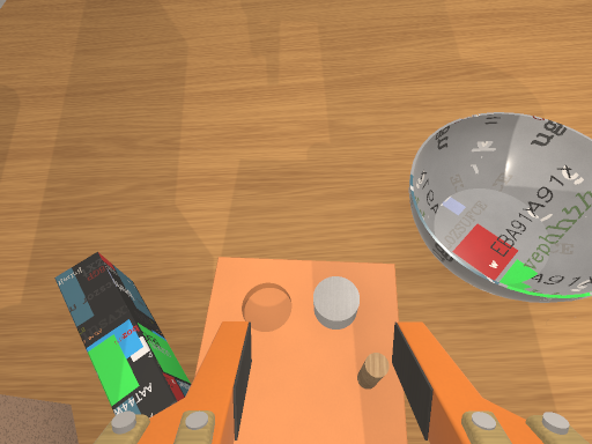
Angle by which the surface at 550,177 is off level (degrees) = 58
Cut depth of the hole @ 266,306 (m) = 0.008
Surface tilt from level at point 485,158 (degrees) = 57
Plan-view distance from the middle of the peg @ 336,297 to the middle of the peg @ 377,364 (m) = 0.040
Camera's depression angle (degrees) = 59
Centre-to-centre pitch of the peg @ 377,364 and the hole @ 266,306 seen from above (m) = 0.065
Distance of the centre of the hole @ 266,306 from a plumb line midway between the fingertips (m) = 0.048
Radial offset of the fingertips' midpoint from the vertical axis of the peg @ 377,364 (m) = 0.023
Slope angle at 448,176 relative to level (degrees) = 54
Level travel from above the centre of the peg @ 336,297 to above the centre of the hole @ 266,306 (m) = 0.039
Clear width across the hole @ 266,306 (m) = 0.029
